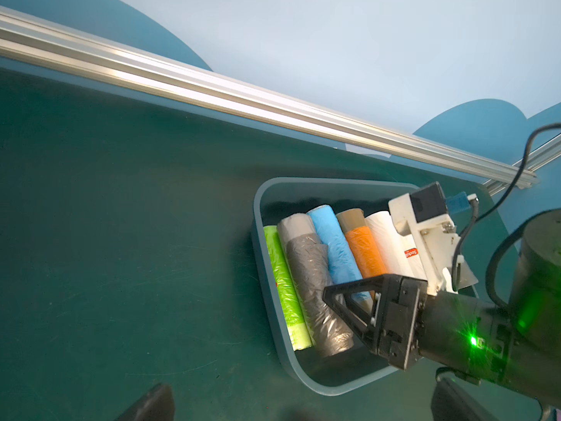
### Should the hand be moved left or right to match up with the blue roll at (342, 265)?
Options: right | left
right

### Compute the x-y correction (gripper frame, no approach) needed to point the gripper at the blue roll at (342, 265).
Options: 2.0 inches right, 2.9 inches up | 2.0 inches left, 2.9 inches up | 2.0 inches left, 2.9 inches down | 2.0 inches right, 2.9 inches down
2.0 inches right, 2.9 inches down

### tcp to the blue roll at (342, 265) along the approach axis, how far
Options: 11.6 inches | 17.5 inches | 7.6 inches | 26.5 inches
7.6 inches

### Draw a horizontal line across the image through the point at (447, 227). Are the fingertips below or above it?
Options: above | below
below

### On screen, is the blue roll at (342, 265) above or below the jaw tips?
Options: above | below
above

